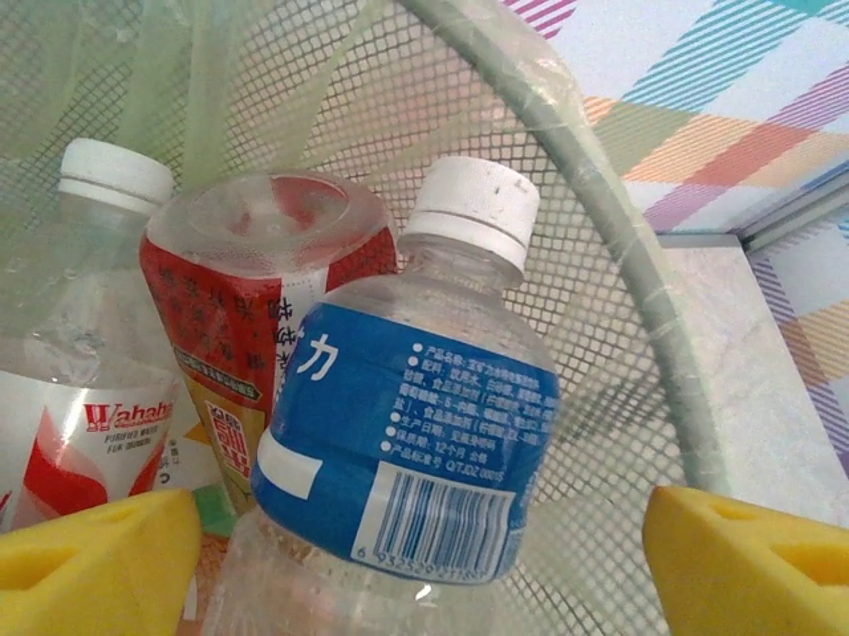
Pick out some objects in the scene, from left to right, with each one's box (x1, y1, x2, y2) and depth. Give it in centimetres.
1. mesh wire trash basket: [0, 0, 726, 635], 14.6 cm
2. clear water bottle: [0, 139, 178, 531], 14.9 cm
3. clear water bottle: [204, 158, 558, 636], 9.6 cm

